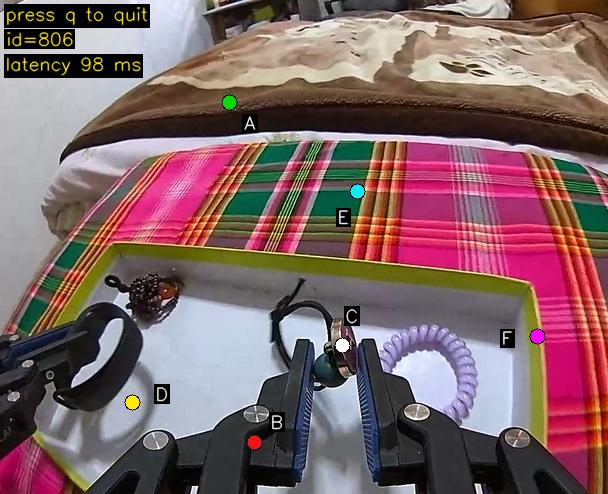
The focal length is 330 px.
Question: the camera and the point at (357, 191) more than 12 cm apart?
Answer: Yes

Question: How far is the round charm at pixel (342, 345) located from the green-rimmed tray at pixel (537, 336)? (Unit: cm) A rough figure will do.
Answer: 8 cm

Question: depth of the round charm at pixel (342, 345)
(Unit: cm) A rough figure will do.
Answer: 12 cm

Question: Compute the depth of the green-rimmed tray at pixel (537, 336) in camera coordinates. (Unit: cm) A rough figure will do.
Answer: 11 cm

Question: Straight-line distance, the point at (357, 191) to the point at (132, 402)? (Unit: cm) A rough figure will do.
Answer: 22 cm

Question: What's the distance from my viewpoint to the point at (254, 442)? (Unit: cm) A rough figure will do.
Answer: 7 cm

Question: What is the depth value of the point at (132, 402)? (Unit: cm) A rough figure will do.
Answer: 16 cm

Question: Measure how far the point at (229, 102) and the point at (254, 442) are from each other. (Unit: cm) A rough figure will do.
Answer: 52 cm

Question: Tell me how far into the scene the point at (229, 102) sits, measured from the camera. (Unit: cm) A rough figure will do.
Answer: 49 cm

